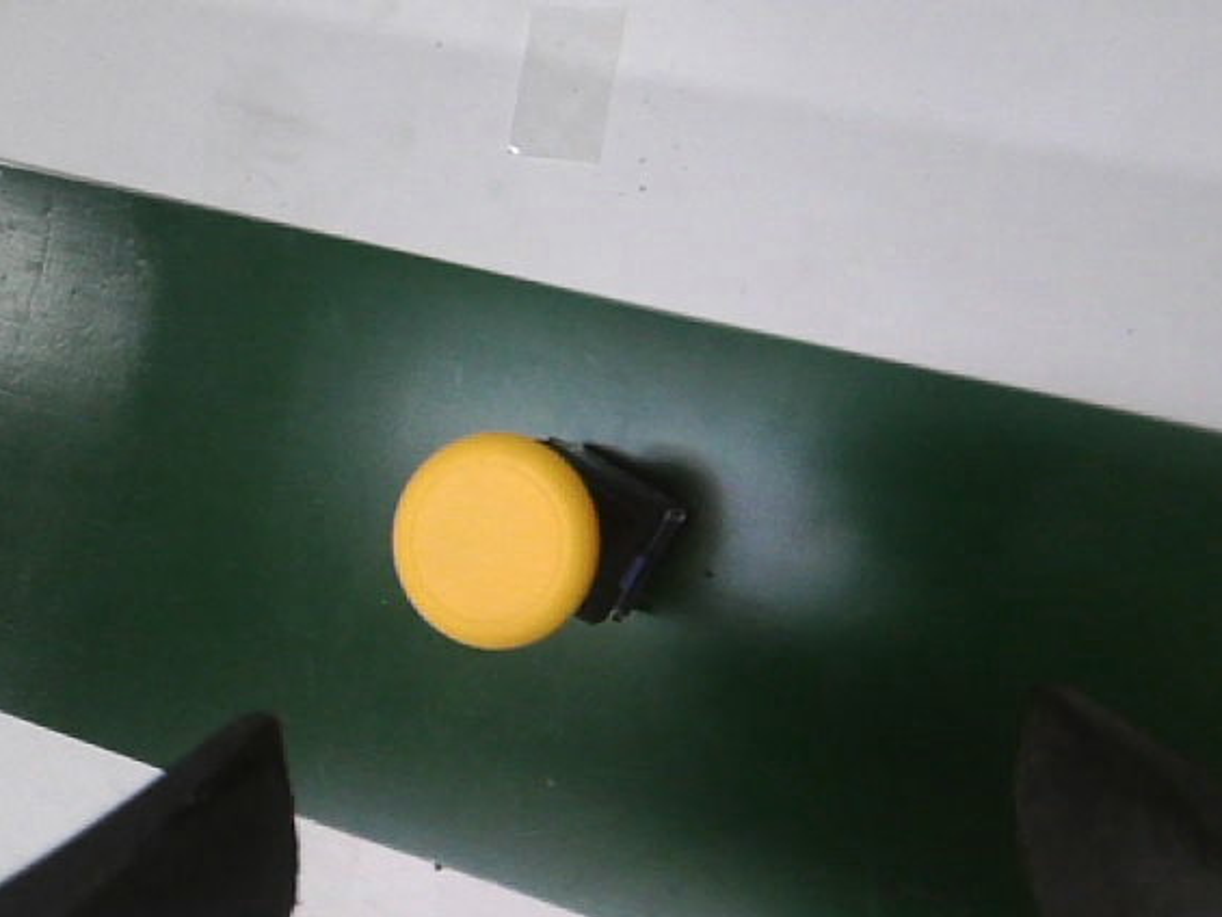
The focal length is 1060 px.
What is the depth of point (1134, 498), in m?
0.232
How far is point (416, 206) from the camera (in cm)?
34.7
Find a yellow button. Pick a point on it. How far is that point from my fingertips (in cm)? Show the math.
Where the fingertips would meet: pixel (673, 786), depth ≈ 11.7 cm
Yellow button: pixel (496, 524), depth ≈ 18.3 cm
Forward = object depth - fingertip depth = 18.3 - 11.7 = 6.6 cm
Right of the fingertips ≈ -2.9 cm
Down from the fingertips ≈ -2.7 cm
Straight-line distance = √(forward² + right² + down²) = √(6.6² + (-2.9)² + (-2.7)²) = 7.7 cm
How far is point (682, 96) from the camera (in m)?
0.328
